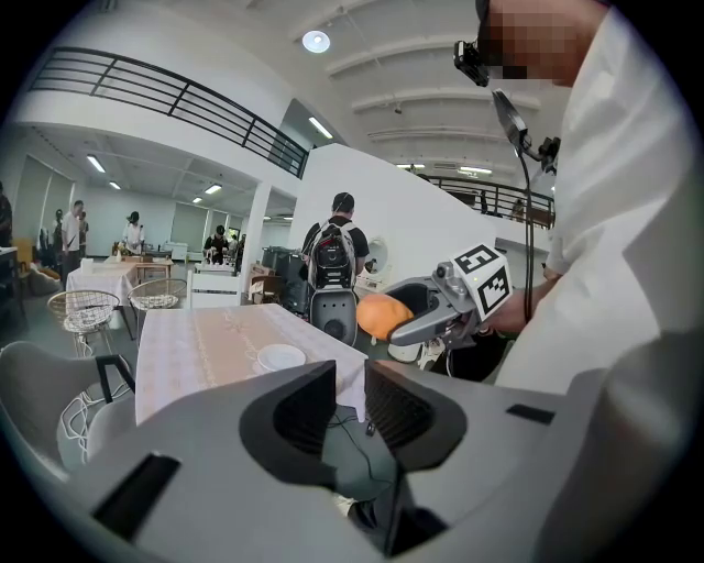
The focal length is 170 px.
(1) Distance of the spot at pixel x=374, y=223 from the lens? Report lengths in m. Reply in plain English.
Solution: From where the picture was taken, the spot at pixel x=374, y=223 is about 2.74 m away.
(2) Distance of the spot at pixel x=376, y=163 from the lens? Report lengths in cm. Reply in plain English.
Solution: The depth of the spot at pixel x=376, y=163 is 271 cm.
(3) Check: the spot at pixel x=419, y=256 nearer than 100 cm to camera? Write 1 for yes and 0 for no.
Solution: 0
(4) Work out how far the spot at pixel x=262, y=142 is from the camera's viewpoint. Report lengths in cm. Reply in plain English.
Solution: In camera coordinates, the spot at pixel x=262, y=142 has a depth of 268 cm.
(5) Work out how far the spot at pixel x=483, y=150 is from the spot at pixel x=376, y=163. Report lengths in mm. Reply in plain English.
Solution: Between the spot at pixel x=483, y=150 and the spot at pixel x=376, y=163, the distance is 4858 mm.
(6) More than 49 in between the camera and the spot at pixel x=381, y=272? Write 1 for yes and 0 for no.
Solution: 1
